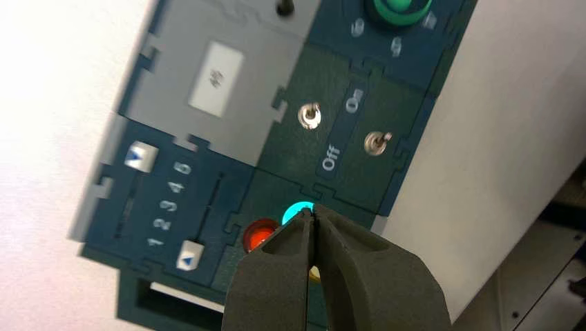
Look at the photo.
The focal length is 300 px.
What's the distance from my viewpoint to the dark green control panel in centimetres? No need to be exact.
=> 22 cm
